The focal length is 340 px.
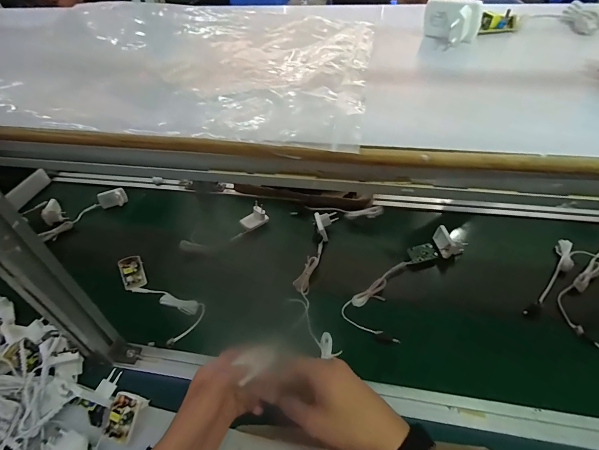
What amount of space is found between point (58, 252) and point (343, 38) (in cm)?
78.0

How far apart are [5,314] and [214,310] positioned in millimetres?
377

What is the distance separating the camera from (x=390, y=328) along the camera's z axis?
0.761 metres

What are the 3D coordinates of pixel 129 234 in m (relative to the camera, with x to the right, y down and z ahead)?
(-0.451, 0.024, 0.896)

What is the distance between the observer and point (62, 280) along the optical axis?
0.451 m

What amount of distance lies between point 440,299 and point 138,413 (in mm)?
595

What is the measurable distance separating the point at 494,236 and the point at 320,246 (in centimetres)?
61.6

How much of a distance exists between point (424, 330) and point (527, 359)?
0.189 metres

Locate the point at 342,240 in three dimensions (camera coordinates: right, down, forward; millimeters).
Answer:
(100, 37, 795)

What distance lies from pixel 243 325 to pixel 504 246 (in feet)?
2.566

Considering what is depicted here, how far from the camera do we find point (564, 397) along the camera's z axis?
540mm

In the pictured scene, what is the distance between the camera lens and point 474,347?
665 mm

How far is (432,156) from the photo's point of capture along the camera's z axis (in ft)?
0.770

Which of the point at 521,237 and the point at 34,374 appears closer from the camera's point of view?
the point at 34,374

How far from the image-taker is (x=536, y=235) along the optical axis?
97.3 centimetres

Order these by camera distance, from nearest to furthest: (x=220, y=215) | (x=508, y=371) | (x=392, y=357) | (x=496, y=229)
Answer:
(x=508, y=371)
(x=392, y=357)
(x=220, y=215)
(x=496, y=229)

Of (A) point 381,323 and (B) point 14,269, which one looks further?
(A) point 381,323

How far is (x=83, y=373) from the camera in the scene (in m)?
0.540

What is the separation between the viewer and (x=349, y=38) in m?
0.388

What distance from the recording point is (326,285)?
790mm

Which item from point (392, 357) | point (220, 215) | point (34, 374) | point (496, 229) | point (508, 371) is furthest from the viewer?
point (496, 229)

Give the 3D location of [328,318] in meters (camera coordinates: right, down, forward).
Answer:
(0.067, 0.214, 0.777)

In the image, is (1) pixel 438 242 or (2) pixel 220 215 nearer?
(1) pixel 438 242
